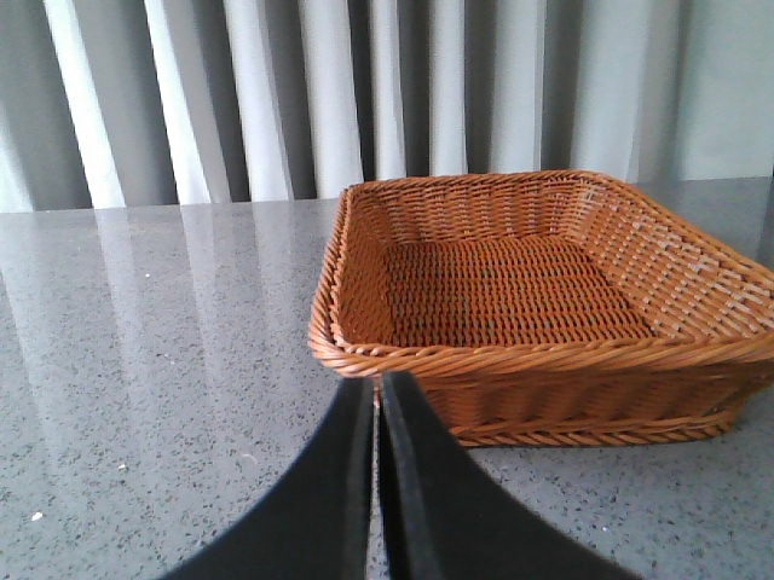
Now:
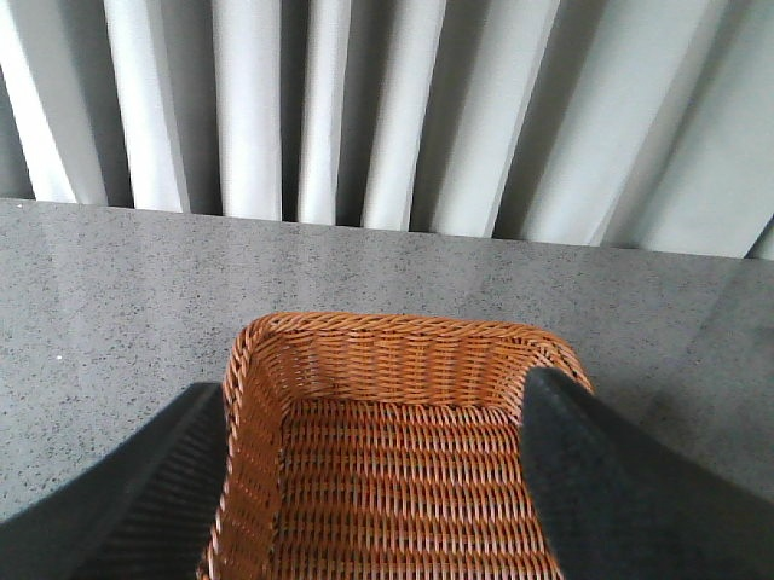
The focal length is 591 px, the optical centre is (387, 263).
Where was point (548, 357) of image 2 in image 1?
[589, 183]
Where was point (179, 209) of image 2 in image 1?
[285, 195]
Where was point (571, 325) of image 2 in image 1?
hidden
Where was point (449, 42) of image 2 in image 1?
[474, 23]
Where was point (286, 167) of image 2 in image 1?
[363, 147]
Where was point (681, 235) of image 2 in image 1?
[707, 159]
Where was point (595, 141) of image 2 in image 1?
[606, 79]
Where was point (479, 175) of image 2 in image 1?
[518, 127]
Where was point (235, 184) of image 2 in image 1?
[325, 166]
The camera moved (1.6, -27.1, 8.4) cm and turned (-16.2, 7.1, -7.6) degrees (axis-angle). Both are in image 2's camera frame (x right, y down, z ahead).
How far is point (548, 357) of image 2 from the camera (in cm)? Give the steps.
In image 1: (589, 183)
Lens distortion: small
Corrected for the turn = (589, 183) rotated by (16.2, -7.1, 7.6) degrees = (542, 33)
Disparity in y = 33 − 357 = -324 px
Pixels from centre = 33 − 263 = -230 px
Depth = (focal length × move down − pixels from centre × move ahead) / disparity = (591 × (-27.1) − (-230) × 8.4) / (-324) = (-16016.1 − (-1932)) / (-324) = -14084.1 / (-324) = 43.5 cm
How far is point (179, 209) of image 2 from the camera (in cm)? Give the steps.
In image 1: (285, 195)
Lens distortion: small
Corrected for the turn = (285, 195) rotated by (16.2, -7.1, 7.6) degrees = (219, -10)
Disparity in y = -10 − 209 = -219 px
Pixels from centre = -10 − 263 = -273 px
Depth = (focal length × move down − pixels from centre × move ahead) / disparity = (591 × (-27.1) − (-273) × 8.4) / (-219) = (-16016.1 − (-2293.2)) / (-219) = -13722.9 / (-219) = 62.7 cm
